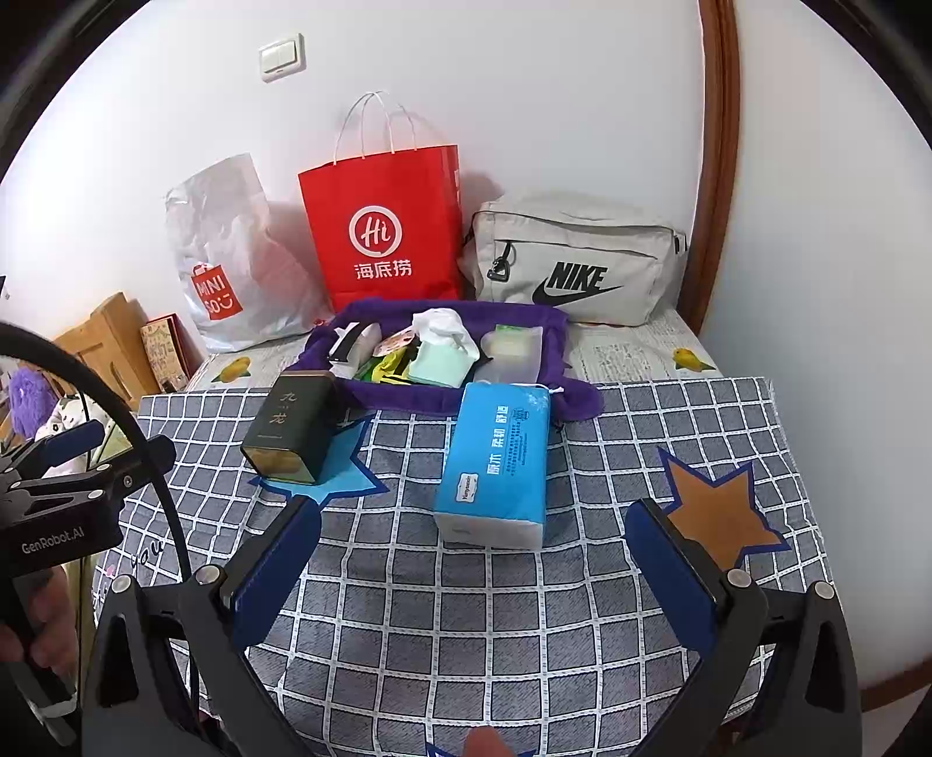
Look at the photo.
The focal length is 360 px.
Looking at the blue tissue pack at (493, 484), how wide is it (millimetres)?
That'd be about 85 mm.
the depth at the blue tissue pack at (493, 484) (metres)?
The camera is 0.282 m from the blue tissue pack at (493, 484).
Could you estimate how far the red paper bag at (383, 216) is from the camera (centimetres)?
Estimated at 47.2 cm.
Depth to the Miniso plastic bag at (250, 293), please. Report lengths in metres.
About 0.466 m.
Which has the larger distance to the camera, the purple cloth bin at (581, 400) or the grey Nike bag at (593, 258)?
Probably the grey Nike bag.
